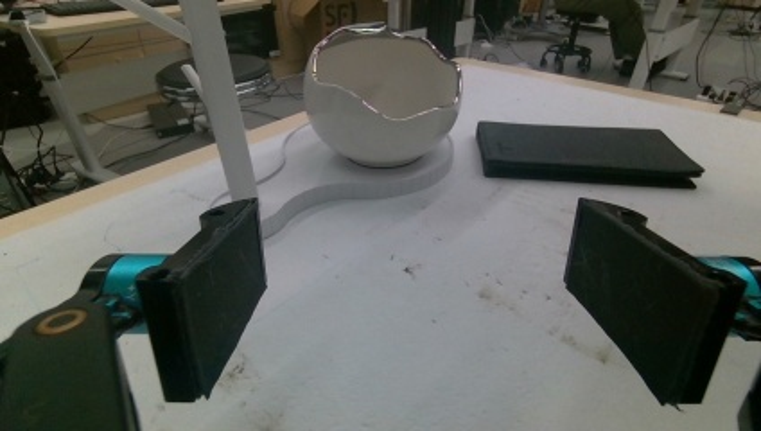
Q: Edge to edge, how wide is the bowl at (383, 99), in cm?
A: 13.0
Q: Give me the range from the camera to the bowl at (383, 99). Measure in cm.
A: 38.6
